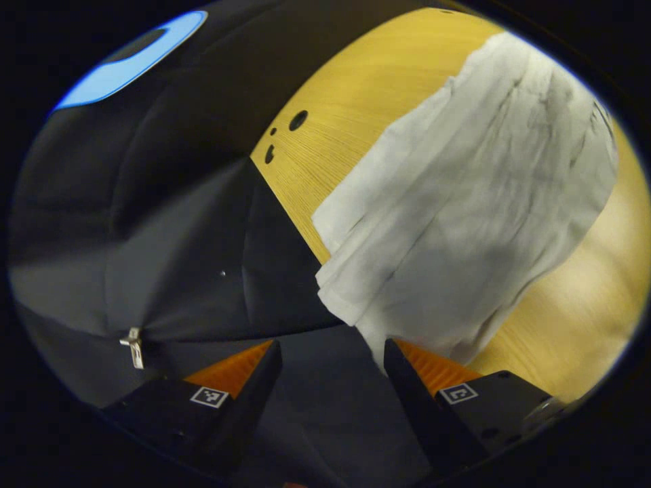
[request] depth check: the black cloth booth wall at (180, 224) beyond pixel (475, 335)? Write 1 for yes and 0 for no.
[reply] 1
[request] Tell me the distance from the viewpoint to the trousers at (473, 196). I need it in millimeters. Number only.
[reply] 133
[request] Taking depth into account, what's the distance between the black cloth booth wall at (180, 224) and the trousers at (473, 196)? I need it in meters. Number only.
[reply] 0.556
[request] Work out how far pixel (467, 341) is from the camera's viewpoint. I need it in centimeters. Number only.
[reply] 12.4
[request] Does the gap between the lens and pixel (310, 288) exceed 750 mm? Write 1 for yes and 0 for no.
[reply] 0
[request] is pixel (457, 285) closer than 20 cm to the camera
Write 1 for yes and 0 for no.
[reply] 1
